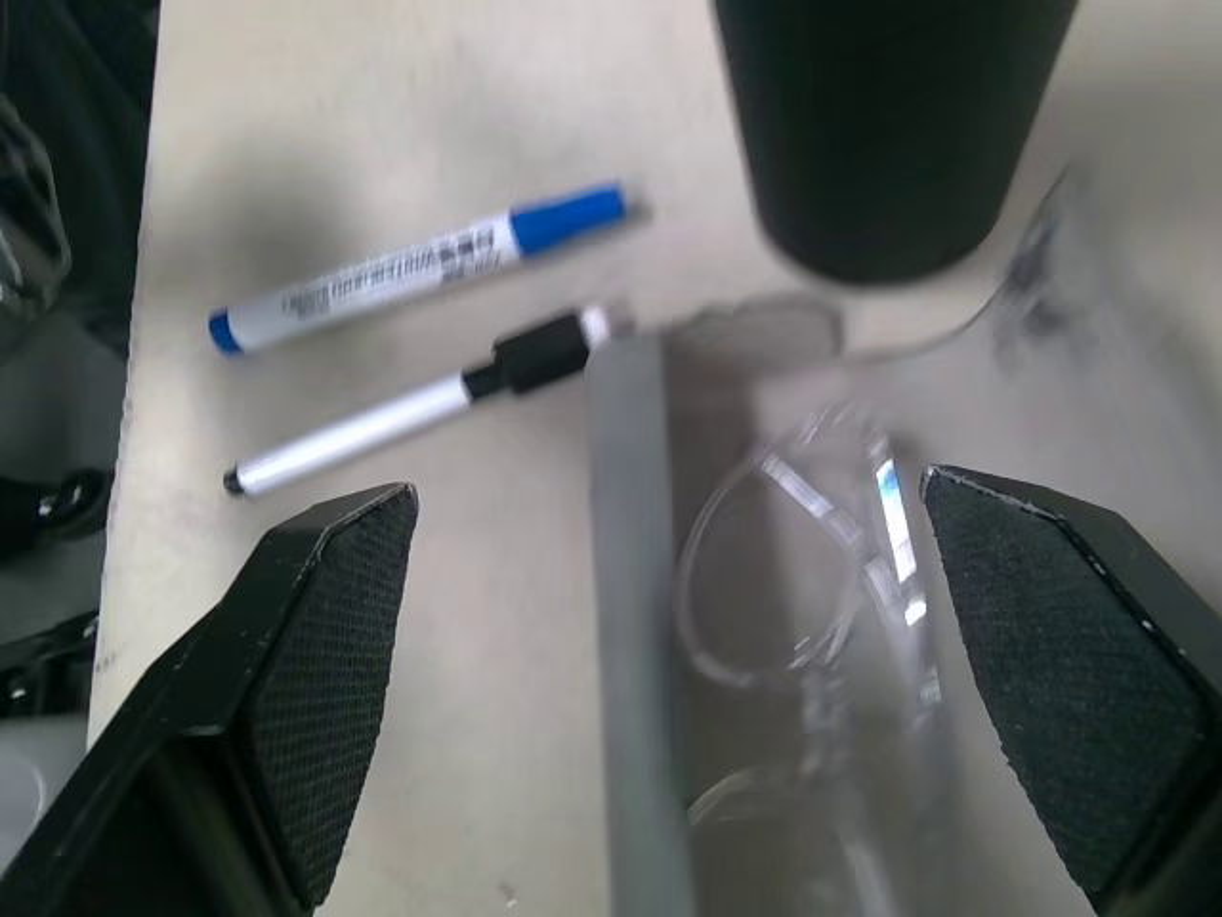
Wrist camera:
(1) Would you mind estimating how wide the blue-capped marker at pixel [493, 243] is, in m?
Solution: 0.013 m
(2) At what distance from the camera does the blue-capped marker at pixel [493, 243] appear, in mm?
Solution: 207 mm
